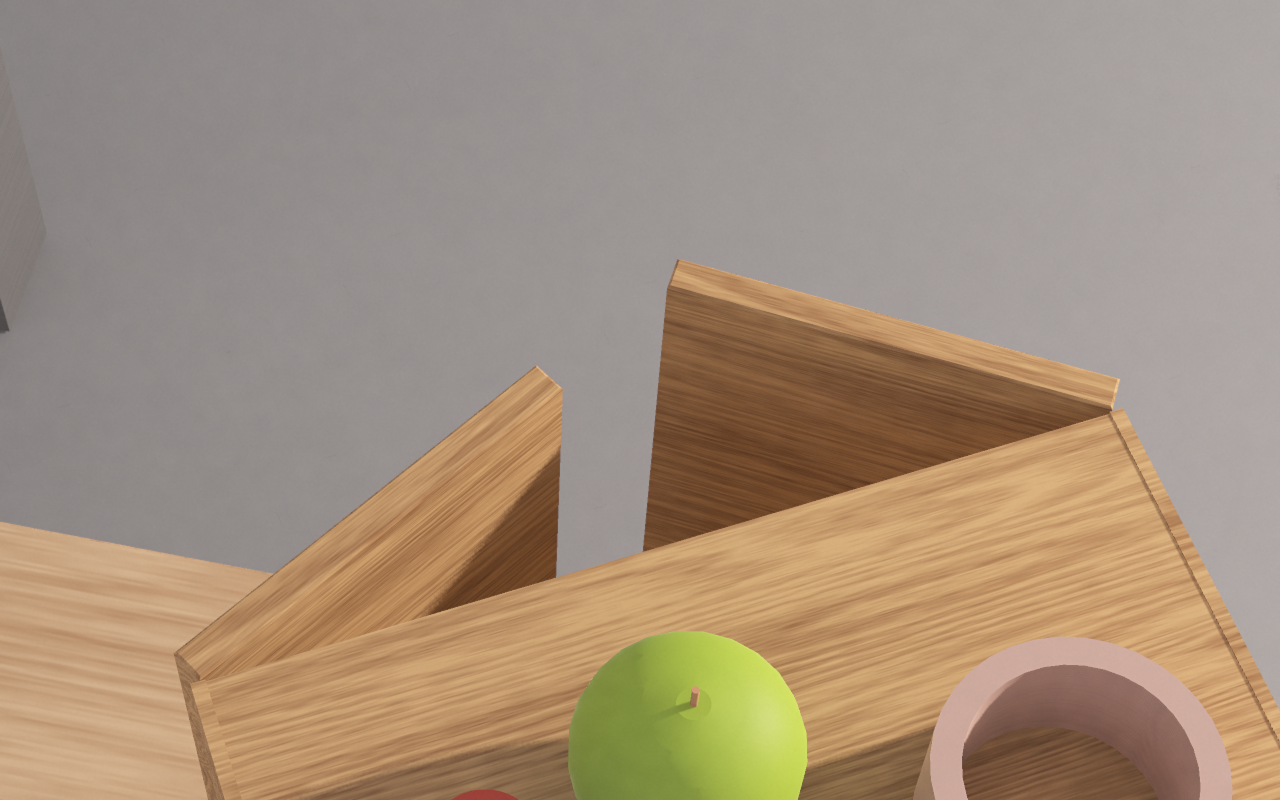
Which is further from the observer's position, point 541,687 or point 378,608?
point 378,608

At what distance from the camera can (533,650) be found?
0.929 meters

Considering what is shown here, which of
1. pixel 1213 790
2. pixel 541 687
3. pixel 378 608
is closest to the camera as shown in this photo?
pixel 1213 790

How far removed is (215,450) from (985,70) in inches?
31.62

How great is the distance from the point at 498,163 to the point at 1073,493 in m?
1.531

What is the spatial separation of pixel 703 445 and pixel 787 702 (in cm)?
25.0

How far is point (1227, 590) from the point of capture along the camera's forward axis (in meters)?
2.259

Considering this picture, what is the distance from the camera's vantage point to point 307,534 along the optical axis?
2.249 meters

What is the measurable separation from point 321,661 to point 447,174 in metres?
1.552

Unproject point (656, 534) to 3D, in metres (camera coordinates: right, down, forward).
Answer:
(0.007, 0.058, 1.170)

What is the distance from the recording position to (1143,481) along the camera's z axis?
3.196 ft

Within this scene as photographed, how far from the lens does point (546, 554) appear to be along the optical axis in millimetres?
1084

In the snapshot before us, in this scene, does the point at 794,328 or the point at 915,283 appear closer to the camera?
the point at 794,328

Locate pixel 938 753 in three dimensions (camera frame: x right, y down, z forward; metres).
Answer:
(0.095, 0.112, 0.863)

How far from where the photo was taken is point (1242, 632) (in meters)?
2.239

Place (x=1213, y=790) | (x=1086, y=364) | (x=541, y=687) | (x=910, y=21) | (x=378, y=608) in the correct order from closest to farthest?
(x=1213, y=790)
(x=541, y=687)
(x=378, y=608)
(x=1086, y=364)
(x=910, y=21)

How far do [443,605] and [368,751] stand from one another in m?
0.138

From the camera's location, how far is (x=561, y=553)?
2.250m

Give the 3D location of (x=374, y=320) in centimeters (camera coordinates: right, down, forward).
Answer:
(-23.1, -6.9, 236.2)

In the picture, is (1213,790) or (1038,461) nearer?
(1213,790)

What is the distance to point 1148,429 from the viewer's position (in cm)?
233.8

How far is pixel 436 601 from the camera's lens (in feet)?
3.381

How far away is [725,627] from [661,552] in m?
0.036
